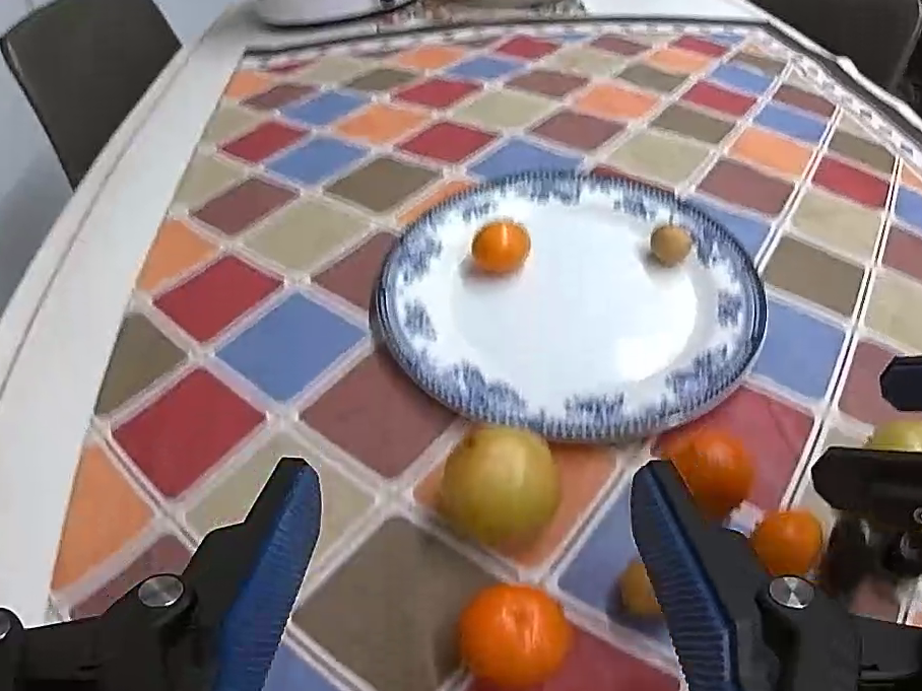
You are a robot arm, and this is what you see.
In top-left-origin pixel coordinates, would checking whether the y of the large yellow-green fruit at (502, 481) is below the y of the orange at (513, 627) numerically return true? Yes
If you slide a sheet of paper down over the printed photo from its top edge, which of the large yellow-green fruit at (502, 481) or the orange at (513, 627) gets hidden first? The large yellow-green fruit
